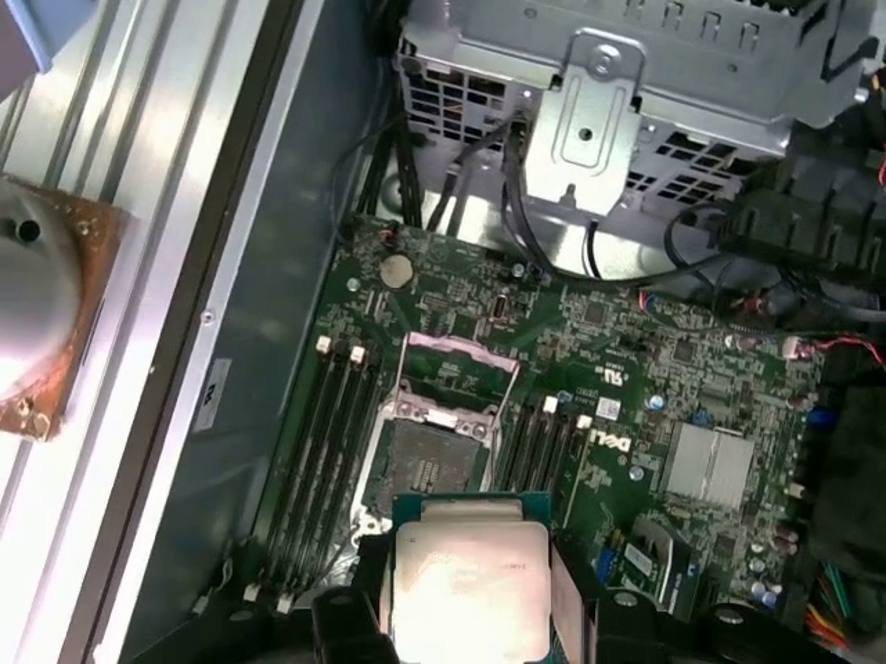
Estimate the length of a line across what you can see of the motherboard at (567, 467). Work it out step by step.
True span ≈ 30.6 cm
Edges: (293, 393), (789, 527)
Apparent span = √((789 - 293)² + (527 - 393)²) = 514 px
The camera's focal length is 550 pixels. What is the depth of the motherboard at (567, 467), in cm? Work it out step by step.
Distance = focal length · true span / apparent span = 550 · 30.6 / 514 = 32.7 cm
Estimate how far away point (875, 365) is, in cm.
30.5
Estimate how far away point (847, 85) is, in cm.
20.2
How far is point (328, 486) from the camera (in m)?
0.326
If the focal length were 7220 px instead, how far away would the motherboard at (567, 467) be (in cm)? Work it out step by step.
Distance = focal length · true span / apparent span = 7220 · 30.6 / 514 = 429.8 cm
